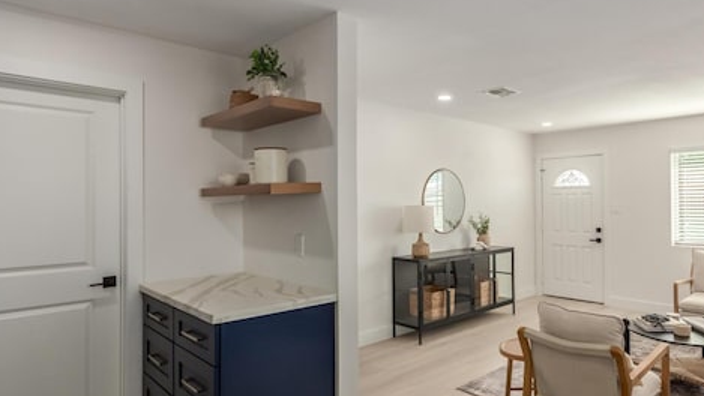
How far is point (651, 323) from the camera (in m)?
3.365
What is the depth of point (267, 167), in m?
2.566
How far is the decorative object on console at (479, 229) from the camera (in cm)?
560.5
